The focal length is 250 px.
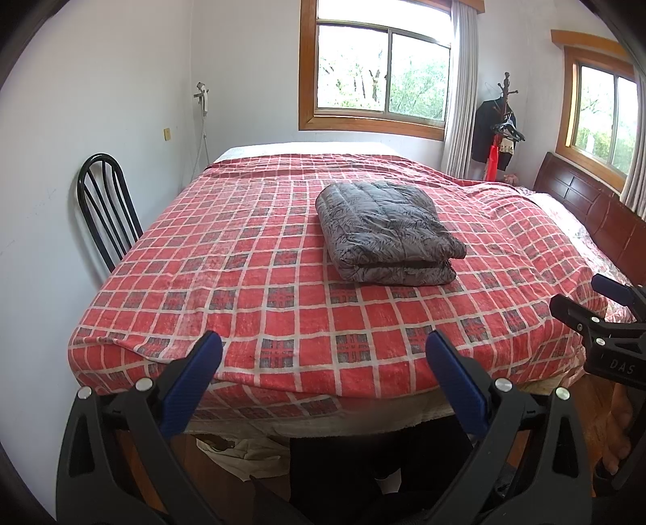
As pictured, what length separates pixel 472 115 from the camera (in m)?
1.774

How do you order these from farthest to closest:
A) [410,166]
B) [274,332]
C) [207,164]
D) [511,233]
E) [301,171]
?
[207,164] → [410,166] → [301,171] → [511,233] → [274,332]

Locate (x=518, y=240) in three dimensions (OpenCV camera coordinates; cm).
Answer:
(47.0, -6.1, 46.4)

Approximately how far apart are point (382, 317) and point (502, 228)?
51.5 cm

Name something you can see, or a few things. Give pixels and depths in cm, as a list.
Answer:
- grey quilted garment [384,232]: 34.0 cm

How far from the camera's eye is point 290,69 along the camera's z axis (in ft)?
5.245

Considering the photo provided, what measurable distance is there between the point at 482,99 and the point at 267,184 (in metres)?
2.592

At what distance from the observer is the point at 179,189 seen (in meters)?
1.790

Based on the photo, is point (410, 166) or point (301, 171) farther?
point (410, 166)

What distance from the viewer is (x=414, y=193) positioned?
459 millimetres

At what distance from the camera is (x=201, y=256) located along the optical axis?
0.385 metres

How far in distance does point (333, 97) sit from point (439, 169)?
4.267 ft

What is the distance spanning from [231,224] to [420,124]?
2374 millimetres

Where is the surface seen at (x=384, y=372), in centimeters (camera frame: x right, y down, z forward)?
(5.9, 10.5, 22.5)

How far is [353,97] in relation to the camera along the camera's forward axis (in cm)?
191.4

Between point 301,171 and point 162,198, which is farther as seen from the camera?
point 162,198

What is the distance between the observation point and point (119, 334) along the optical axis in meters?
0.241

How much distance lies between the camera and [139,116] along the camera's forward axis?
1.048m
